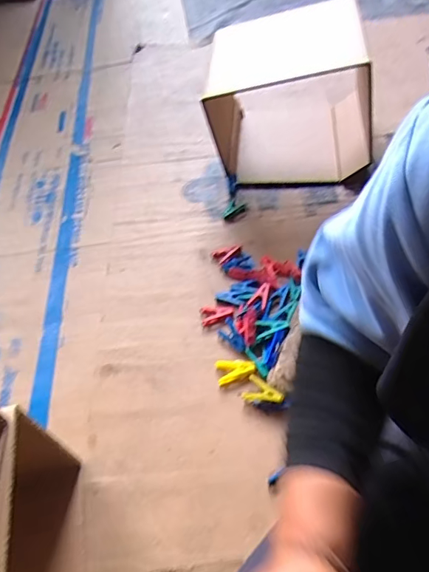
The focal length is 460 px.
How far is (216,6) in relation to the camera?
1415 mm

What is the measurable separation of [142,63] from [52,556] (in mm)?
1132

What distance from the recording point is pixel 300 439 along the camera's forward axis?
0.325m

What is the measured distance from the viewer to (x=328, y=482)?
11.56 inches

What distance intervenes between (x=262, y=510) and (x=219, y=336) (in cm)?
24.8

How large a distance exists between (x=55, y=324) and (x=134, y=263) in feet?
0.553

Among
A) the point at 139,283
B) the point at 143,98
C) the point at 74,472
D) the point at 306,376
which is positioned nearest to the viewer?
the point at 306,376

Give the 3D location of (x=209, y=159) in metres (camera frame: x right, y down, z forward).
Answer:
(-0.011, -0.270, 0.979)

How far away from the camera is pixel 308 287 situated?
0.359 metres

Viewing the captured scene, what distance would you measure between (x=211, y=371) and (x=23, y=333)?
12.47 inches

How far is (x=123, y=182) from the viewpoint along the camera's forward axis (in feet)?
3.103

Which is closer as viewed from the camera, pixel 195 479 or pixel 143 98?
pixel 195 479

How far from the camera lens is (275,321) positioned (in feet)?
2.267

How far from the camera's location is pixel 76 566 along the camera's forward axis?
1.730 ft

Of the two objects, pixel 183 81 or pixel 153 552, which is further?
pixel 183 81

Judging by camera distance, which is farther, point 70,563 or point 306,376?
point 70,563

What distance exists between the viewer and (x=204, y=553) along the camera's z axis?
1.728 feet

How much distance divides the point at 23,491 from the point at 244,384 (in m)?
0.308

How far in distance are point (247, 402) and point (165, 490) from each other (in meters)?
0.154

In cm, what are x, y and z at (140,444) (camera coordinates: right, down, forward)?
(-9.8, 21.1, 61.3)

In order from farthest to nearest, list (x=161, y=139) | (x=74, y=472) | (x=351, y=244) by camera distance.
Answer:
1. (x=161, y=139)
2. (x=74, y=472)
3. (x=351, y=244)

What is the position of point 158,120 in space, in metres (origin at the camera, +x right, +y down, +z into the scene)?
(-0.127, -0.376, 1.043)

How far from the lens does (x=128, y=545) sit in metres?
0.540
